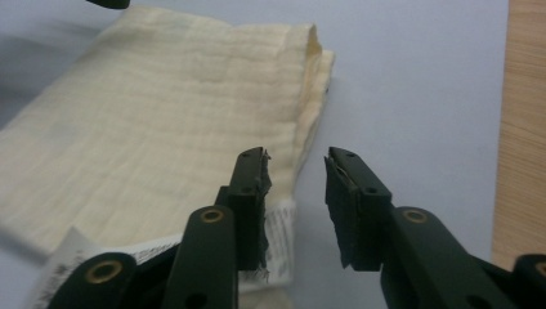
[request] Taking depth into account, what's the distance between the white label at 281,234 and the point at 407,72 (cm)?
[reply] 14.0 centimeters
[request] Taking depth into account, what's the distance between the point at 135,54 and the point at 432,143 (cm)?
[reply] 19.9 centimeters
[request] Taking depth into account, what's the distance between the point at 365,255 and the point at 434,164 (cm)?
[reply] 9.5 centimeters
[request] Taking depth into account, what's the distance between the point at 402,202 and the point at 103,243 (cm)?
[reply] 13.2 centimeters
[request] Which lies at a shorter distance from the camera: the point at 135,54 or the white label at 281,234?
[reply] the white label at 281,234
